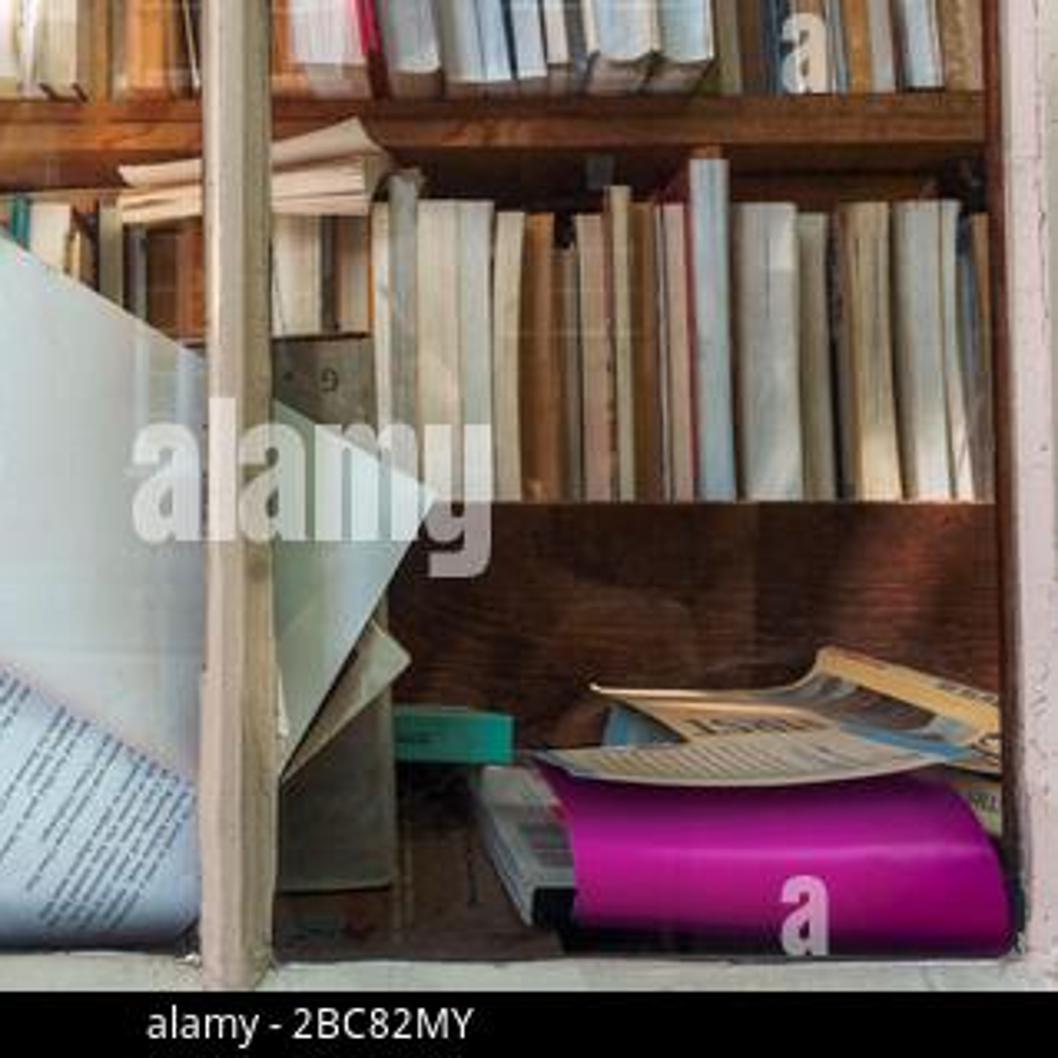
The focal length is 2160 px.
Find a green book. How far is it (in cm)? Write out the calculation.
Position in the image: (452, 737)
Endpoints: (396, 731), (512, 741)
Size in the image = √((512 - 396)² + (741 - 731)²) = 116 px
Physical size ≈ 6.7 cm
Depth = focal length · physical size / size in the image = 2160 · 6.7 / 116 = 124.8 cm
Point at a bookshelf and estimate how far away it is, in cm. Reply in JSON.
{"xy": [555, 555], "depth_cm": 146.4}
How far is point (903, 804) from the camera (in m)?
1.042
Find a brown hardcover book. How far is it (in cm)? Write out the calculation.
Position in the image: (621, 333)
Endpoints: (618, 187), (628, 502)
Size in the image = √((628 - 618)² + (502 - 187)²) = 315 px
Physical size ≈ 21.9 cm
Depth = focal length · physical size / size in the image = 2160 · 21.9 / 315 = 150.2 cm
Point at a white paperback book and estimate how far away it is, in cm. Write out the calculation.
Position in the image: (767, 353)
Endpoints: (764, 203), (774, 499)
Size in the image = √((774 - 764)² + (499 - 203)²) = 296 px
Physical size ≈ 20.3 cm
Depth = focal length · physical size / size in the image = 2160 · 20.3 / 296 = 148.1 cm
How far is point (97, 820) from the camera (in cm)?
101.6
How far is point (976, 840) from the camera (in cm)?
101.3
